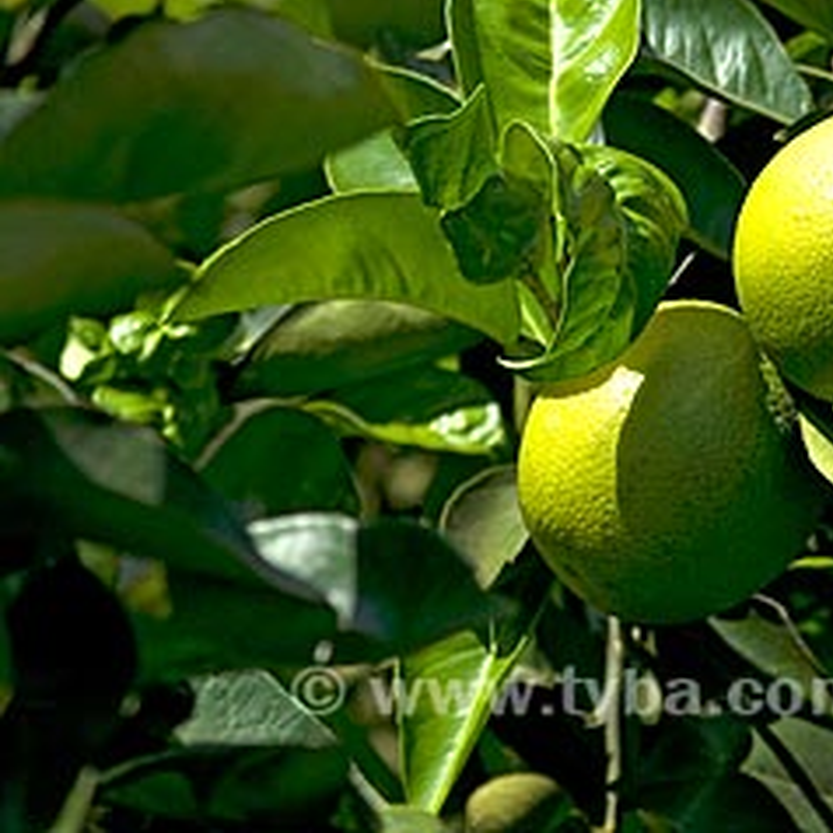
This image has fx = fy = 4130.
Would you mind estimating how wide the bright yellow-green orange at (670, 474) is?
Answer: I'd estimate 2.9 inches.
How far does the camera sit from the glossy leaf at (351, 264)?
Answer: About 37.4 inches from the camera.
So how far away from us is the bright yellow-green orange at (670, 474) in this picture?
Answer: It's about 37.3 inches away.
